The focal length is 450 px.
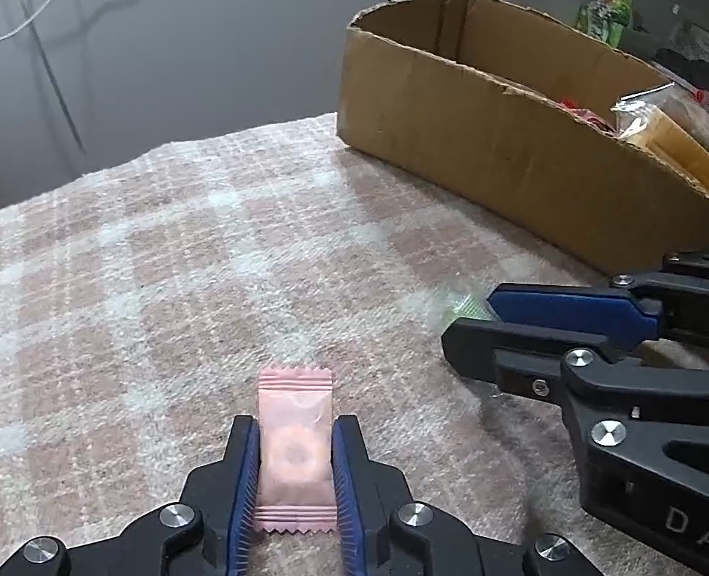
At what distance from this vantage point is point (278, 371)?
0.422 feet

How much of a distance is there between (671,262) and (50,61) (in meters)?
0.614

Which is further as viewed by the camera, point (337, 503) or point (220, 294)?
point (220, 294)

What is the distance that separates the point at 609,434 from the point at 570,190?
0.111 metres

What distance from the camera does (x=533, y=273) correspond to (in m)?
0.170

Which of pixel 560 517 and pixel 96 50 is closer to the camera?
pixel 560 517

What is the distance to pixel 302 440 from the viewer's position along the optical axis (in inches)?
4.49

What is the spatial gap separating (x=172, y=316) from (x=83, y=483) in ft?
0.200

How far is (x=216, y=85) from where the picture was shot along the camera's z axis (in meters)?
0.554

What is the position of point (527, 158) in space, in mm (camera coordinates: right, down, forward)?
(66, -48, 156)

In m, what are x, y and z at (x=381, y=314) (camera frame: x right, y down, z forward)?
(0.009, 0.009, 0.149)

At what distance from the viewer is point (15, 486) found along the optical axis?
9.3 cm

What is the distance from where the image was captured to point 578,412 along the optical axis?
8.1 cm

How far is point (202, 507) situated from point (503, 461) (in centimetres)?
8.5

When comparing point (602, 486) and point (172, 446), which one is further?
point (172, 446)

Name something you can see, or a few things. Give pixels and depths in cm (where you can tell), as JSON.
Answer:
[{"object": "pink plaid cloth", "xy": [48, 340], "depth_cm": 12.5}, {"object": "clear green-tinted candy wrapper", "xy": [466, 307]}, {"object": "brown cardboard box", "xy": [488, 135], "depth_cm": 15.9}]

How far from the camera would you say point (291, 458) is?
0.110 meters

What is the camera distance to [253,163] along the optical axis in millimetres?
196
